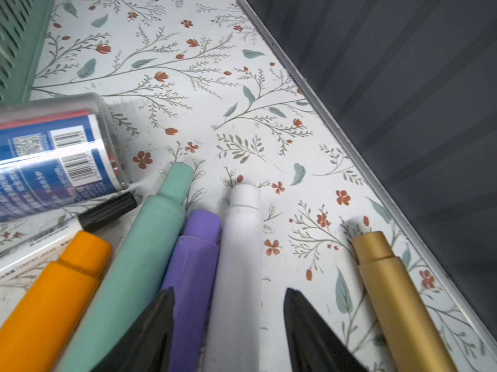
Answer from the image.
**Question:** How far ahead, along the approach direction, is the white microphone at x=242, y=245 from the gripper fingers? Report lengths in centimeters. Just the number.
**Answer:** 5.0

